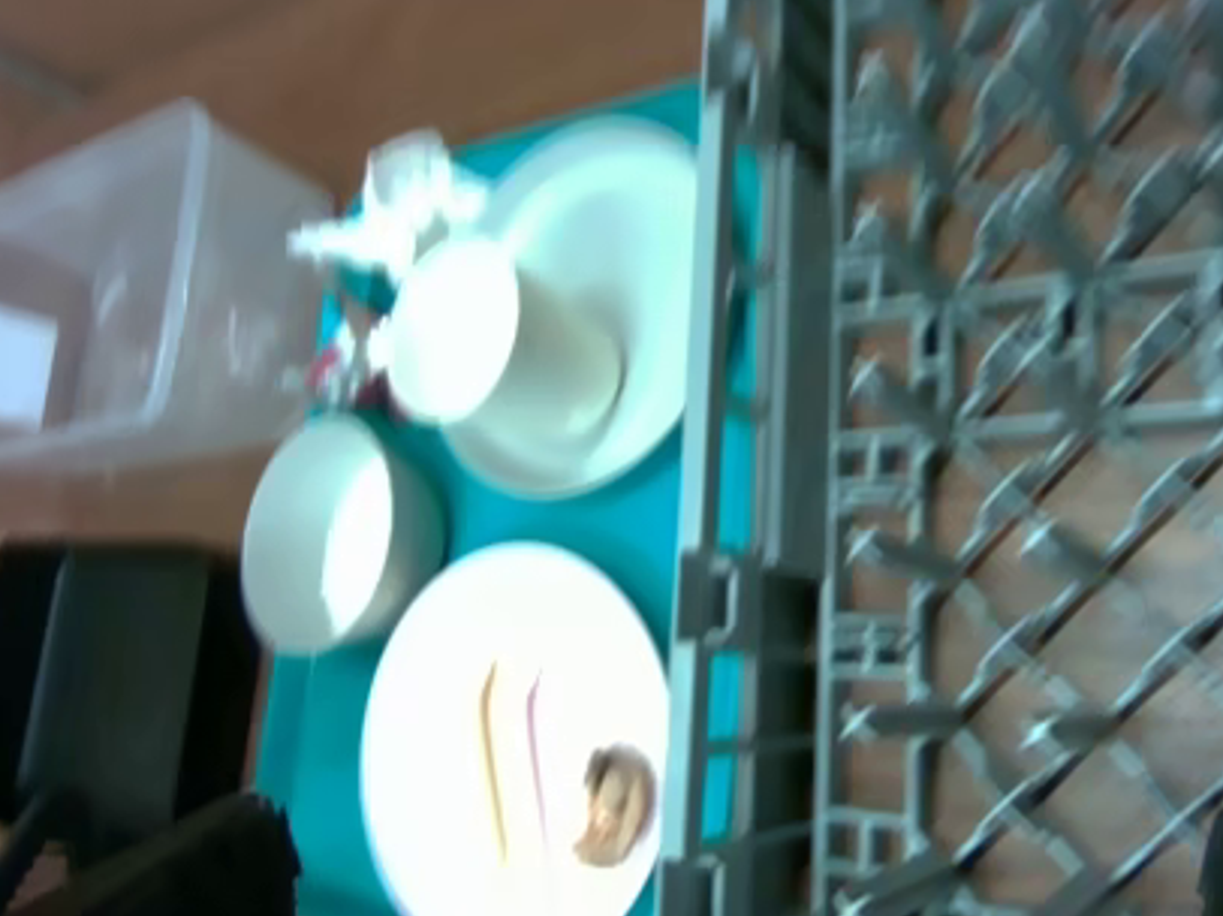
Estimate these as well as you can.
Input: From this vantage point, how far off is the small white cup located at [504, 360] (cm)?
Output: It's about 38.8 cm away.
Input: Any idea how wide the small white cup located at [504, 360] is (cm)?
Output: It's about 6.5 cm across.
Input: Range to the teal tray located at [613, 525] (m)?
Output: Around 0.457 m.
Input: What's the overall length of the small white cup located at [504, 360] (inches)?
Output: It comes to about 4.0 in.
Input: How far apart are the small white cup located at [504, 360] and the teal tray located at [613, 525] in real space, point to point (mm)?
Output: I'd say 103 mm.
